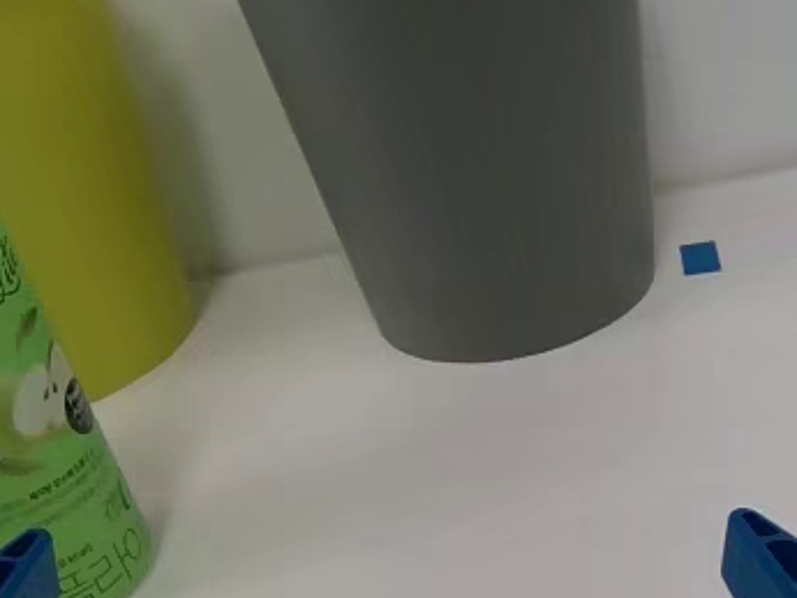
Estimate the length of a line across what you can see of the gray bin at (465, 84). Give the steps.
Physical size ≈ 16.3 cm
Opposite edges: (306, 156), (638, 57)
Size in the image = sqrt((638 - 306)^2 + (156 - 57)^2) = 346 px
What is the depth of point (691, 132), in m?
0.565
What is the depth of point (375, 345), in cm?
49.7
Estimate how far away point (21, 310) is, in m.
0.314
